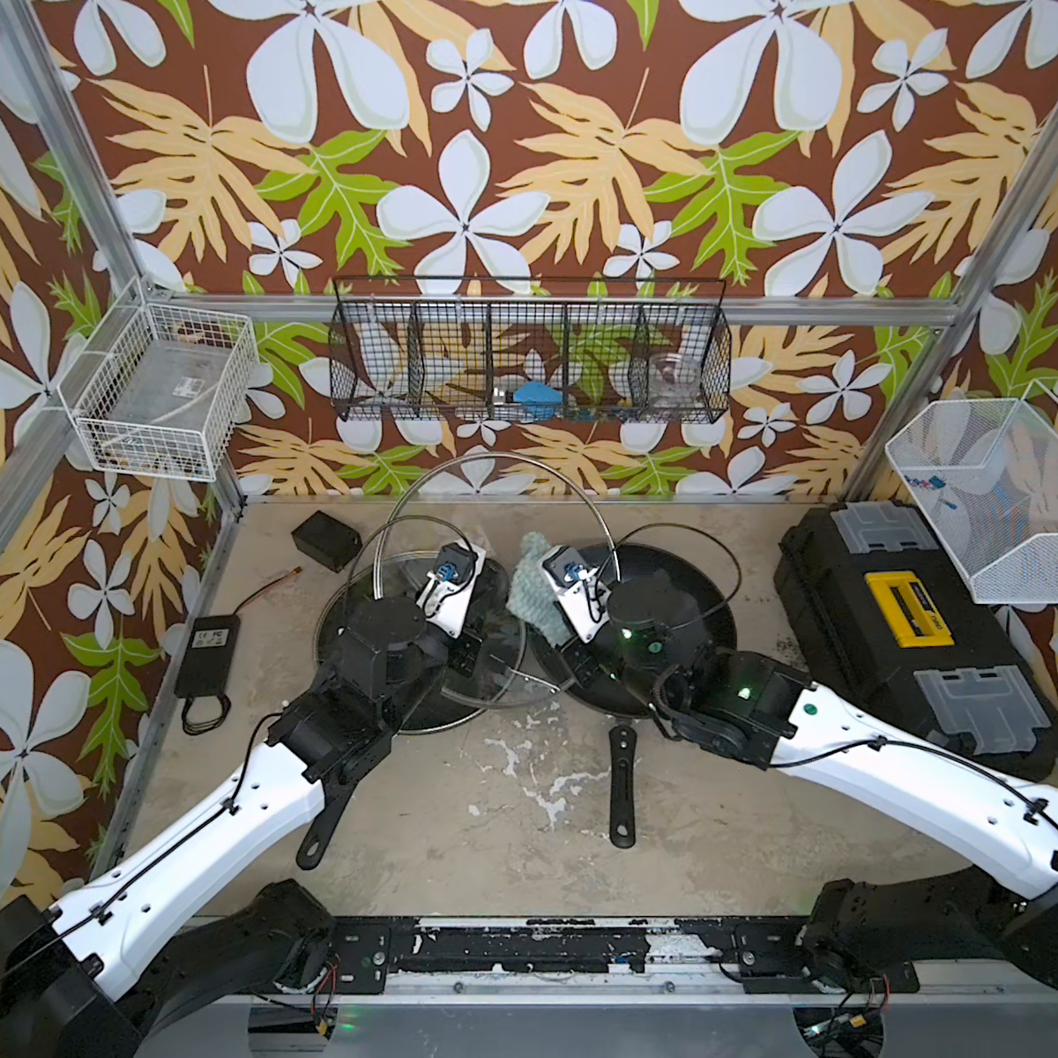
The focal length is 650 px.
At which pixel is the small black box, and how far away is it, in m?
(340, 543), 1.116 m
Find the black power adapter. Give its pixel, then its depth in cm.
(209, 658), 100.1 cm
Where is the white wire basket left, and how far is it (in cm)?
(161, 390), 87.1 cm
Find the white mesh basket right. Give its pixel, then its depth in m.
(1031, 507), 0.832 m
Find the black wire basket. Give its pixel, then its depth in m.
(571, 352), 0.996 m
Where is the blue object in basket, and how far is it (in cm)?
(540, 398), 95.2 cm
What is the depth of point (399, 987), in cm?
74.9
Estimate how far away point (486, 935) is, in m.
0.778
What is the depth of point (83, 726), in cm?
83.1
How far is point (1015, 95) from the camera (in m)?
0.767
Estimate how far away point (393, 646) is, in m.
0.525
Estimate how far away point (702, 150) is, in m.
0.801
